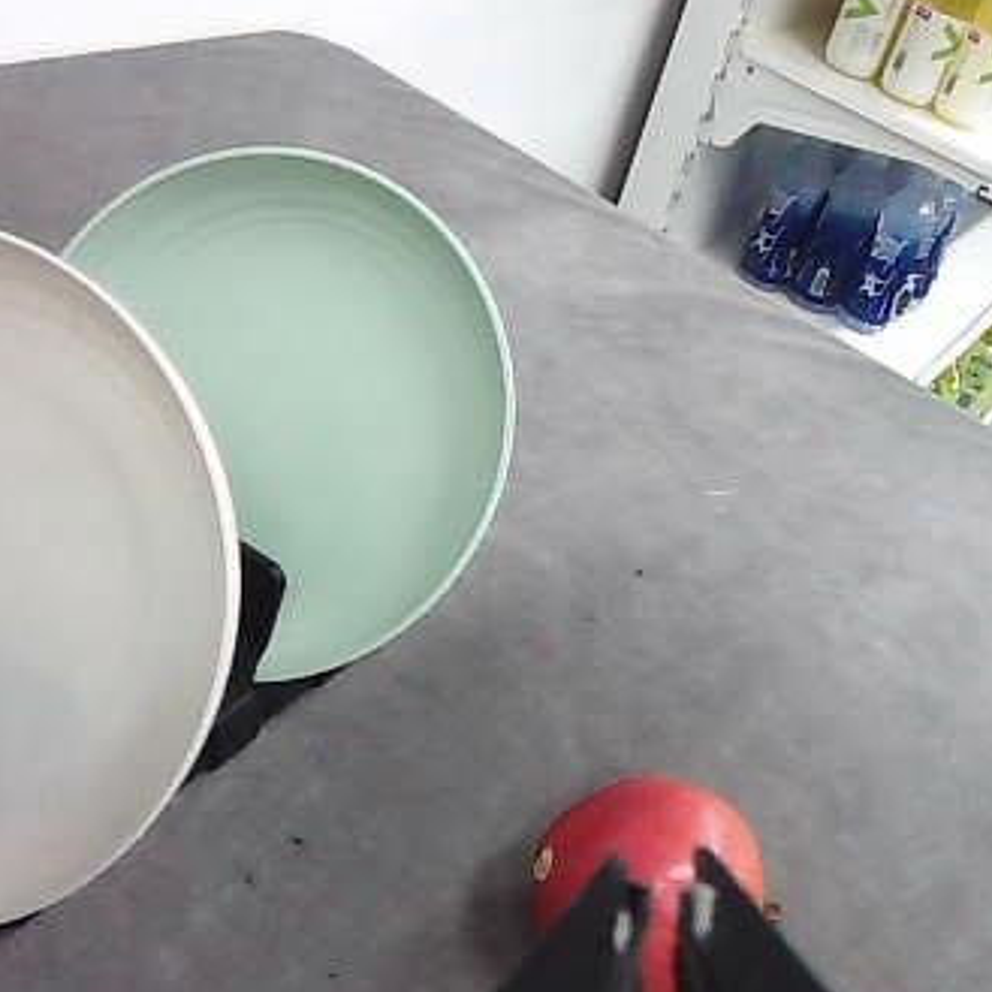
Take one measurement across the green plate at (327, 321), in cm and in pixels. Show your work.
Actual size ≈ 19.7 cm
Opposite edges: (221, 150), (430, 605)
Size in the image = √((430 - 221)² + (605 - 150)²) = 501 px
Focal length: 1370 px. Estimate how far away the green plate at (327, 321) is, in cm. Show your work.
Depth = focal length × actual size / size in the image = 1370 × 19.7 / 501 = 53.9 cm
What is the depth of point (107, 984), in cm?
42.8
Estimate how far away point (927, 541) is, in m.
0.824
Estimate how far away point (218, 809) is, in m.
0.496
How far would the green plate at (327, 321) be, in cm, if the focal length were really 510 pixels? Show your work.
Depth = focal length × actual size / size in the image = 510 × 19.7 / 501 = 20.1 cm
